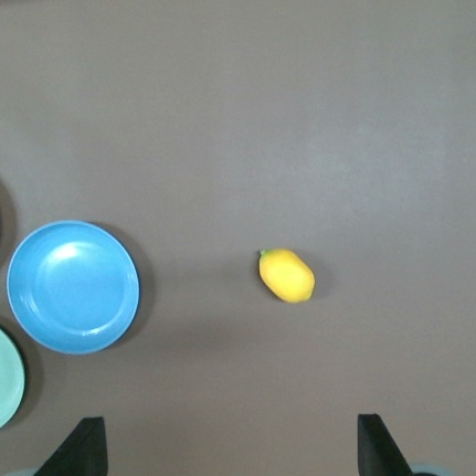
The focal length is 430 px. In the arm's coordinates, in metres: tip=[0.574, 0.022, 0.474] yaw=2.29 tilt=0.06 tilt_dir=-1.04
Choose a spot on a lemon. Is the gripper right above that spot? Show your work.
Lemon: pixel (286, 275)
Spot straight below the gripper: (268, 275)
Error right in the image ≈ 0.025 m
Error up in the image ≈ 0.001 m
Image right, in the arm's axes = (cos(yaw), sin(yaw)) = (cos(2.29), sin(2.29)) = (-0.659, 0.752)
Image up, in the arm's axes = (-sin(yaw), cos(yaw)) = (-0.752, -0.659)
Move = error right × image right + error up × image up = 0.025 × (-0.659, 0.752) + 0.001 × (-0.752, -0.659) = (-0.017, 0.018) m
Target = tip + move = (0.574, 0.022) + (-0.017, 0.018) = (0.557, 0.040) m
Length of the move = √((-0.017)² + 0.018²) = 0.025 m
Lined up (within 0.02 m)? 0.025 ≥ 0.02, so no
